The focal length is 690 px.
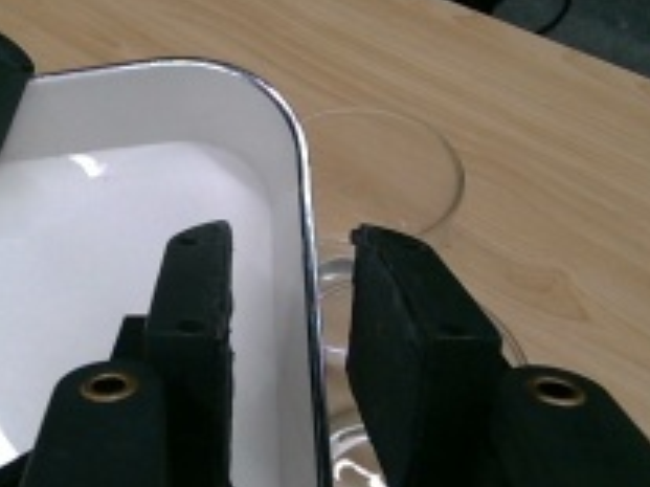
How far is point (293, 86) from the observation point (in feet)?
1.366

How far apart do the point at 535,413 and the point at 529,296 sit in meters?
0.255

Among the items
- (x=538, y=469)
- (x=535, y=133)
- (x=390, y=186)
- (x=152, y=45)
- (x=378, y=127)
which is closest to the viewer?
(x=538, y=469)

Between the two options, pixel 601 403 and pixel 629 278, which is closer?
pixel 601 403

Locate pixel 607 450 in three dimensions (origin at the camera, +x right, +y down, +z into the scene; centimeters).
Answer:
(2.6, 1.9, 6.6)

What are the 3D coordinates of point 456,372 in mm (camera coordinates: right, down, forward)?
(14, 14, 77)

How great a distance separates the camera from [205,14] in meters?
0.471

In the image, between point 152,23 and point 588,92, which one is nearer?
point 588,92

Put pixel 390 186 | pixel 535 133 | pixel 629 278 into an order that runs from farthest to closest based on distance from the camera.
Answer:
pixel 535 133 → pixel 629 278 → pixel 390 186

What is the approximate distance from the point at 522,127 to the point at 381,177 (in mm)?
136

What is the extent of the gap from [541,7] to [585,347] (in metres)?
1.493

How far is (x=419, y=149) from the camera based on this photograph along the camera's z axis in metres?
0.267

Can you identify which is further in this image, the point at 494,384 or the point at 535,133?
the point at 535,133

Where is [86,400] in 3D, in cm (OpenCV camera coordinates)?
(-2.3, 1.5, 6.3)

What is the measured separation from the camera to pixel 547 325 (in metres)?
0.307

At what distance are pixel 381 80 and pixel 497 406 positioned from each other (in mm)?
364

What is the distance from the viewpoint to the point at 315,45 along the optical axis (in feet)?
1.453

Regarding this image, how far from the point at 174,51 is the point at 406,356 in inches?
15.84

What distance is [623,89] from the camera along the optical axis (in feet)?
1.351

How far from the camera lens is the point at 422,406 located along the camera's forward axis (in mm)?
77

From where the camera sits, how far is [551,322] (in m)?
0.308

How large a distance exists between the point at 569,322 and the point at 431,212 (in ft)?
0.279

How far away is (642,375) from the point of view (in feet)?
0.957
